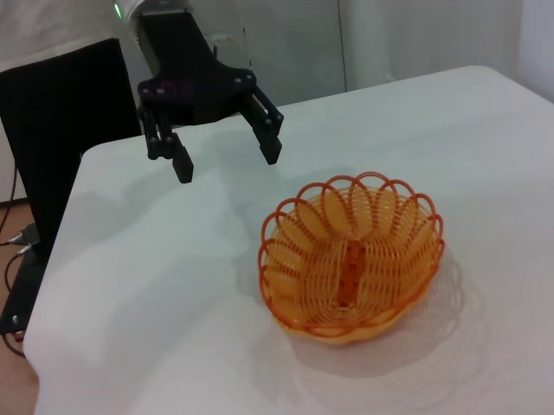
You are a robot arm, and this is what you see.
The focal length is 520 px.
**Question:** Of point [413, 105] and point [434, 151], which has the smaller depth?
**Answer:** point [434, 151]

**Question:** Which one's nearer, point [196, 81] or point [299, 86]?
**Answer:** point [196, 81]

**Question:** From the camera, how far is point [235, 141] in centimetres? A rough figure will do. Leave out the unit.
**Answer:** 70

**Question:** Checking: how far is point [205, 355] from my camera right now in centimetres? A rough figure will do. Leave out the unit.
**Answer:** 39

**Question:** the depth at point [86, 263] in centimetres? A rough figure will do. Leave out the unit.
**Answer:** 51

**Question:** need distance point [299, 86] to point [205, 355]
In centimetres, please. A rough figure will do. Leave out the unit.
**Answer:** 179

